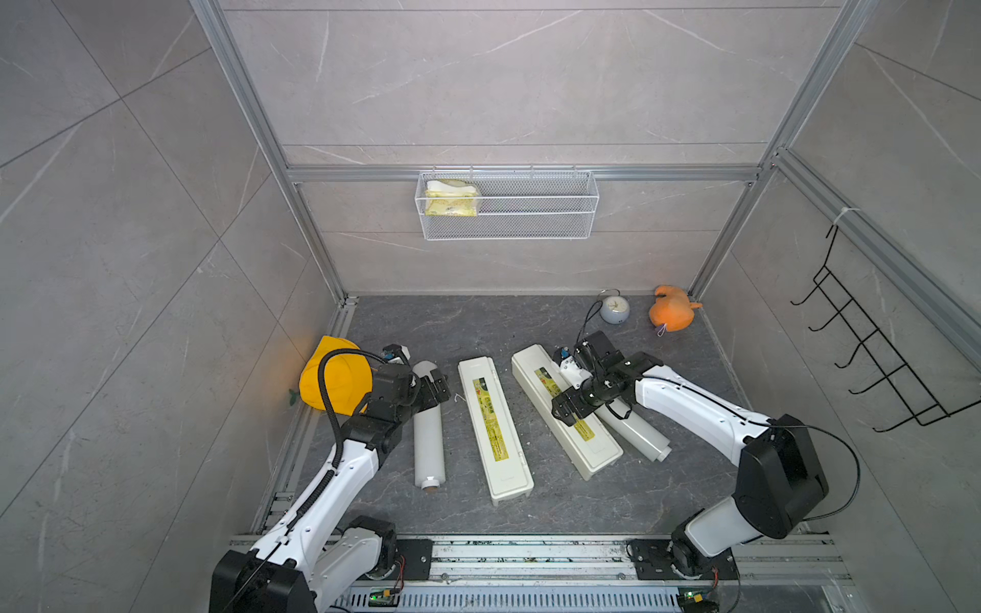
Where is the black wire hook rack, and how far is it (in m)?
(924, 410), 0.589 m
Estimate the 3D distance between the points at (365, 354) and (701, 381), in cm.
88.0
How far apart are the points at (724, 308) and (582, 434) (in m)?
0.661
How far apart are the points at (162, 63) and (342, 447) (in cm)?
69.9
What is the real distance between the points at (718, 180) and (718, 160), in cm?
5.5
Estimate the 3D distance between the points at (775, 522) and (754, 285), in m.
0.761
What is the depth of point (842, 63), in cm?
74.2
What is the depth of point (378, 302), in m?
1.214
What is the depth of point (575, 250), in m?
1.136
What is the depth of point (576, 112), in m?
0.832
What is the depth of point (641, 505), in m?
0.823
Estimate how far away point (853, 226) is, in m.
0.691
